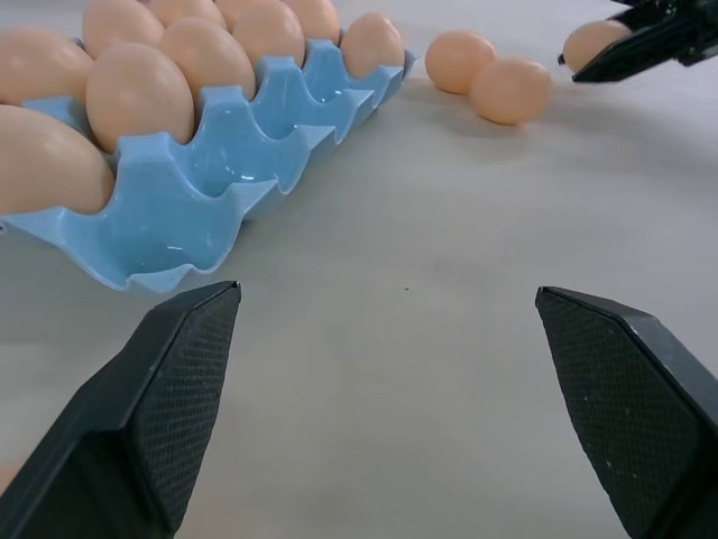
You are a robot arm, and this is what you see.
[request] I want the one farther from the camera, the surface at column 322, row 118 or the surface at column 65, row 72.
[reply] the surface at column 322, row 118
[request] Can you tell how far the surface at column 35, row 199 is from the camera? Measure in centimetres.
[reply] 13.3 cm
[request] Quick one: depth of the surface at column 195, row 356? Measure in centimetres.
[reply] 7.5 cm
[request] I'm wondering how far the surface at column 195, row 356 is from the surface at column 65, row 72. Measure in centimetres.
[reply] 16.0 cm
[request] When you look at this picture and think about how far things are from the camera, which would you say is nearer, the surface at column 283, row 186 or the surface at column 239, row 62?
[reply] the surface at column 283, row 186
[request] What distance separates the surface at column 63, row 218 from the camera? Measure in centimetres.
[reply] 12.8 cm
